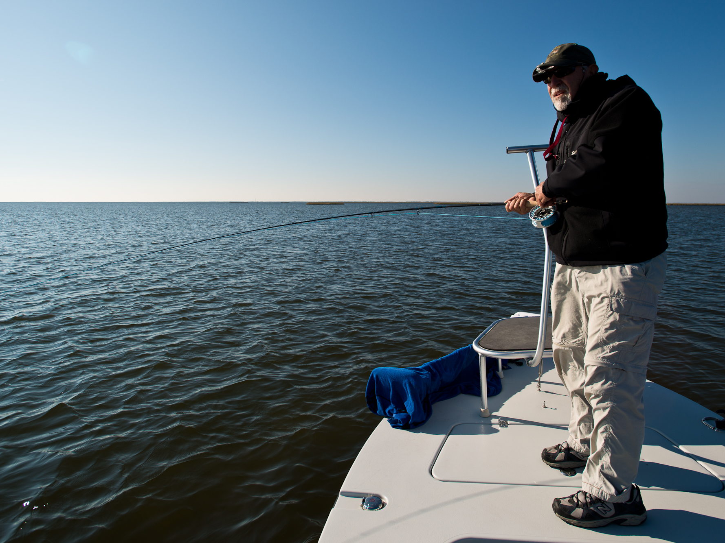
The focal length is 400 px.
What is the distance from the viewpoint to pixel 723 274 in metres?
14.0

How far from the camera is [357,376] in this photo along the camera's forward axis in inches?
241

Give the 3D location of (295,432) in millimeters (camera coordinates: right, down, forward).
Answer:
(-791, 1922, 4750)

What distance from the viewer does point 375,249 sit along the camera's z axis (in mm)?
20692

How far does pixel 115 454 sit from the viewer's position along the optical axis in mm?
4461

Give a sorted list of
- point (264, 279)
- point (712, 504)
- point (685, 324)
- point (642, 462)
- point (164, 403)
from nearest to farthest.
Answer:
point (712, 504) < point (642, 462) < point (164, 403) < point (685, 324) < point (264, 279)

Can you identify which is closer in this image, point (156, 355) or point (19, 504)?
point (19, 504)

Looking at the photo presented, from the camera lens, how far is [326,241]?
82.5 feet

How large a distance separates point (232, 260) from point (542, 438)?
52.2 feet

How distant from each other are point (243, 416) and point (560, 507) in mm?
4048

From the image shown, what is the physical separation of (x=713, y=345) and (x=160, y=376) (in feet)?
32.2

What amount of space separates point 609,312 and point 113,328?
901 centimetres

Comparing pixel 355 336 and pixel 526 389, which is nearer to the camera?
pixel 526 389

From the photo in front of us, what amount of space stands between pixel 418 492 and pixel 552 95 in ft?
8.25

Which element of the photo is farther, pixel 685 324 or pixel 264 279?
pixel 264 279

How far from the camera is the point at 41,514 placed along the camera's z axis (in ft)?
12.1

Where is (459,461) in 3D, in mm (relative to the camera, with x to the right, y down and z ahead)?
(639, 1256, 2599)

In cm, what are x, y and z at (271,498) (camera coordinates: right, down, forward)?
(-85, 214, 378)

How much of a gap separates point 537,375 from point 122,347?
22.8 feet

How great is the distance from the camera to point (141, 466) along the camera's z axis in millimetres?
4257

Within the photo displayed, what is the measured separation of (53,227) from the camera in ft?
129

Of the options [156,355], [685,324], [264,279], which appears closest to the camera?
[156,355]

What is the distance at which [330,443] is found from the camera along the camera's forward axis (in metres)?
4.56
